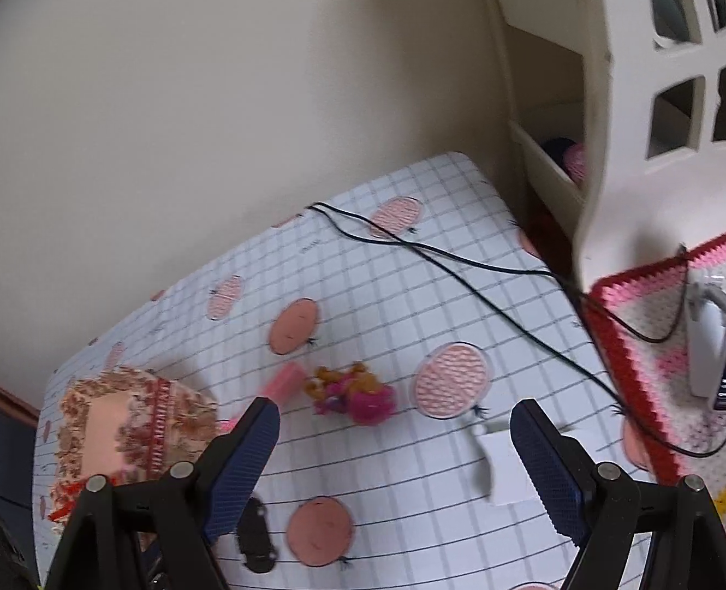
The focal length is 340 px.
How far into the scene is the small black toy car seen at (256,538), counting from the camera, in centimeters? 24 centimeters
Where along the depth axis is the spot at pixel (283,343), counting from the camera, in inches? 14 inches
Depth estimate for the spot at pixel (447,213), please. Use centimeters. 37 centimeters
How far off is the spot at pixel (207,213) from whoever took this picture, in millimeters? 486 millimeters
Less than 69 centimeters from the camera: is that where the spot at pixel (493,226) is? yep
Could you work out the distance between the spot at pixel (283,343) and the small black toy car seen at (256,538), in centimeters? 21 centimeters
